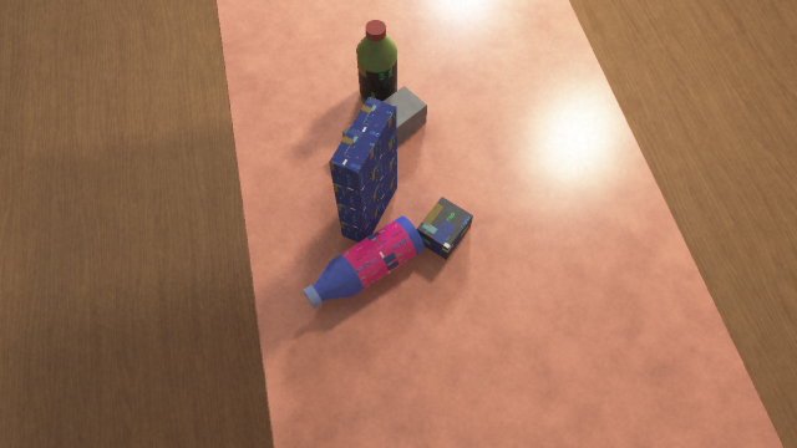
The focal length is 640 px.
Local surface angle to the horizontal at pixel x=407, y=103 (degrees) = 0
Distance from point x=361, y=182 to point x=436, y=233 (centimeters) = 16
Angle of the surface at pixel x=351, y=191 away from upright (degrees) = 0
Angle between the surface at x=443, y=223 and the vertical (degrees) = 90
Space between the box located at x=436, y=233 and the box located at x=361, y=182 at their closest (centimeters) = 6
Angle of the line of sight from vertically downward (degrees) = 27
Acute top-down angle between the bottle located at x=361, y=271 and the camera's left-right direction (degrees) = 35
